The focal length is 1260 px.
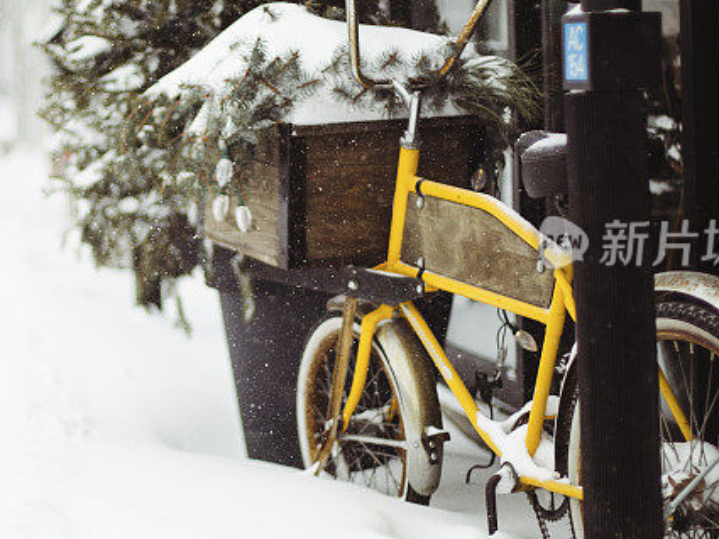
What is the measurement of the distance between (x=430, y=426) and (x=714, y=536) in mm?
973

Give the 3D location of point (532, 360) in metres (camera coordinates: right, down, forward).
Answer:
(0.63, 0.33, 4.74)

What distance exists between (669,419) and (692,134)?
125cm

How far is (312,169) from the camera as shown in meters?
3.83

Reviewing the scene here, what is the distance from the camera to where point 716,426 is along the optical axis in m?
3.19

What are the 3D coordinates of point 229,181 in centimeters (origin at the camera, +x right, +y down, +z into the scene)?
(-41, -28, 394)

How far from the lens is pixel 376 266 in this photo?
393 cm

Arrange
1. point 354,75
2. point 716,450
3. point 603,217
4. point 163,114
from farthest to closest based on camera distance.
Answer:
point 163,114 → point 354,75 → point 716,450 → point 603,217

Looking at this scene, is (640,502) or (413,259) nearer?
(640,502)

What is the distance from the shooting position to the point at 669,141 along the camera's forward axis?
4912 millimetres

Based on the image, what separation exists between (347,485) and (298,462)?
685mm

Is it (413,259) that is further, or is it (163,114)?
(163,114)

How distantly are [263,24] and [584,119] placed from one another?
1.86 meters

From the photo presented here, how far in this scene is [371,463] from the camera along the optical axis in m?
4.32

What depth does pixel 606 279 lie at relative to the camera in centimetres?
235

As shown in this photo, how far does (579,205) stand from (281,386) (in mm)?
2312

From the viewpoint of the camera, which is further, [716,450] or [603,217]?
[716,450]

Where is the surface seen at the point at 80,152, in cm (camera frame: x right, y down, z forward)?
(-120, -50, 538)

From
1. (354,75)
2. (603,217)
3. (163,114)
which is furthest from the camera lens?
(163,114)

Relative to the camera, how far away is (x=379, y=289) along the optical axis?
375 centimetres

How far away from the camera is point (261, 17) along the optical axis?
4.00 metres

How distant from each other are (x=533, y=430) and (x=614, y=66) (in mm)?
1316

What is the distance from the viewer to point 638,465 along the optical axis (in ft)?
7.86
